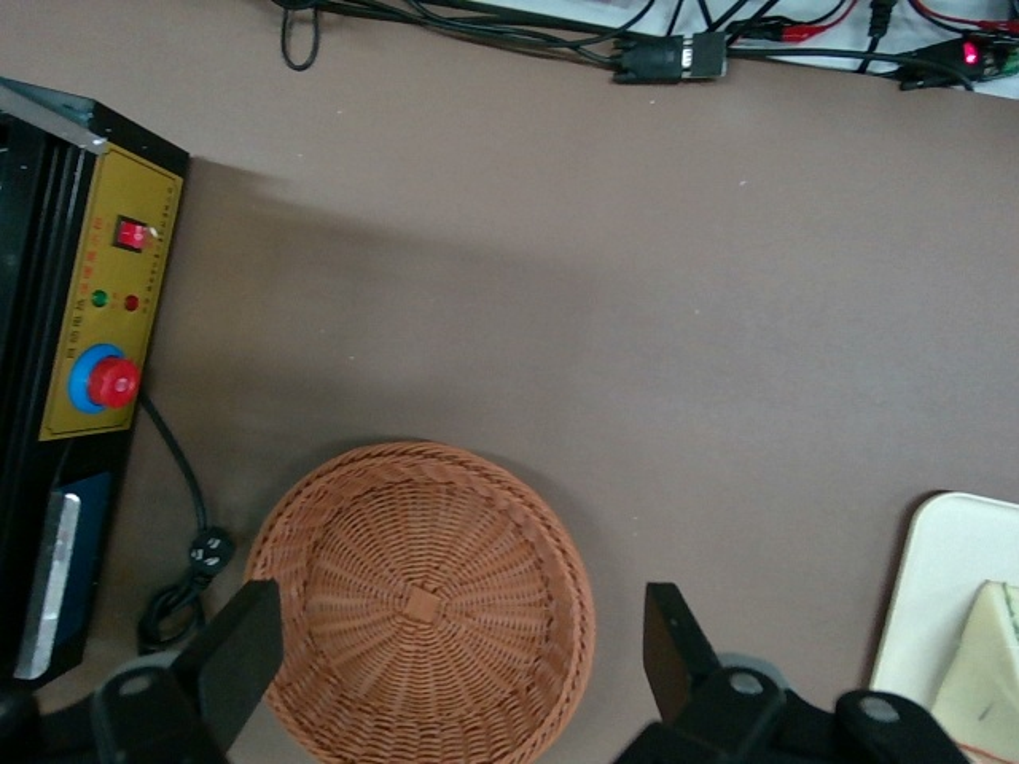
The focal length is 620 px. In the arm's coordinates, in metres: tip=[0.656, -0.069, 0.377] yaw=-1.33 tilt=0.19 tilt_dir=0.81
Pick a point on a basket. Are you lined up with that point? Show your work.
Basket: at (416, 602)
Going straight down, the gripper lands at: (542, 446)
Gap right in the picture ≈ -0.110 m
Gap up in the picture ≈ -0.133 m
Picture right, in the arm's axes = (cos(yaw), sin(yaw)) = (cos(-1.33), sin(-1.33)) = (0.238, -0.971)
Picture up, in the arm's axes = (-sin(yaw), cos(yaw)) = (0.971, 0.238)
Move = gap right × picture right + gap up × picture up = -0.110 × (0.238, -0.971) + (-0.133) × (0.971, 0.238) = (-0.155, 0.075) m
Target = tip + move = (0.656, -0.069) + (-0.155, 0.075) = (0.501, 0.006) m
Length of the move = √((-0.155)² + 0.075²) = 0.172 m
Lined up (within 0.02 m)? 0.172 ≥ 0.02, so no
